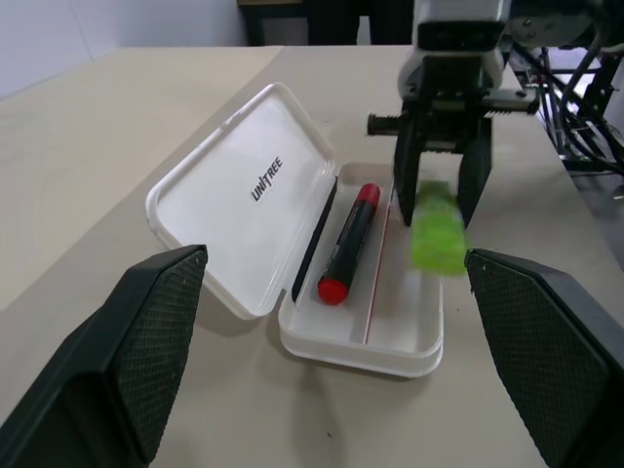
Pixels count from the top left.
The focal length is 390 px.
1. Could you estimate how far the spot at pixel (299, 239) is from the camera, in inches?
Maybe 11.1 inches.
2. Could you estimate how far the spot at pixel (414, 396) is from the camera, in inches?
Maybe 7.1 inches.
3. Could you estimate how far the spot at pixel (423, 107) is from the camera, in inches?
Maybe 8.8 inches.
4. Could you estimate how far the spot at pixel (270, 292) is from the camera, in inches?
Maybe 9.2 inches.
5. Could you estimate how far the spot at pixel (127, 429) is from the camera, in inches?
Maybe 2.4 inches.
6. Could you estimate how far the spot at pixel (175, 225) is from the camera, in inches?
Maybe 7.7 inches.
